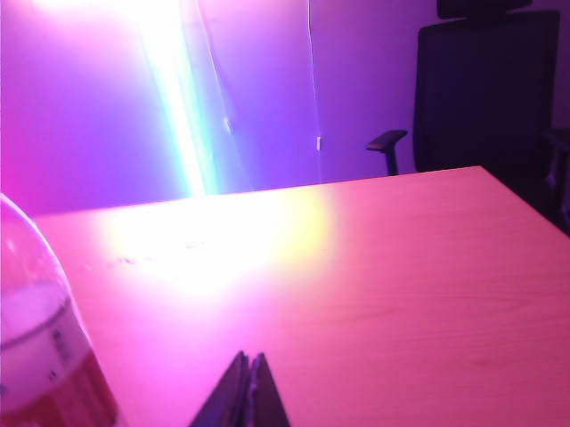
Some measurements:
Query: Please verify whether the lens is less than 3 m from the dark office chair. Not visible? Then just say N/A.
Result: Yes
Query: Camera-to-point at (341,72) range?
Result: Approx. 1.75 m
